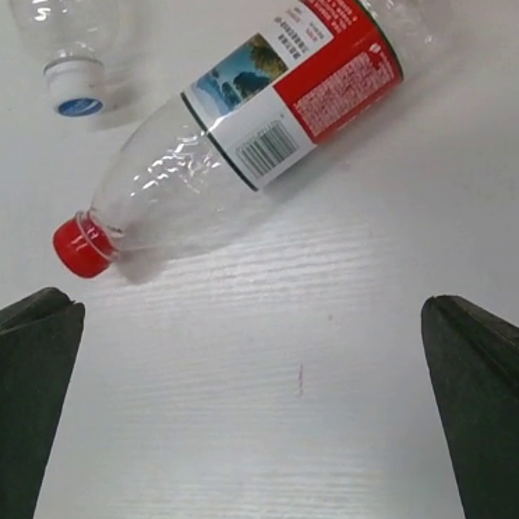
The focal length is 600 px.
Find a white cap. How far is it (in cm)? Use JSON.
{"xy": [77, 74], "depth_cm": 32.4}
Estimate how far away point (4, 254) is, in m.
0.37
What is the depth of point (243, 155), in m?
0.28
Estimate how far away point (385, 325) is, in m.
0.30
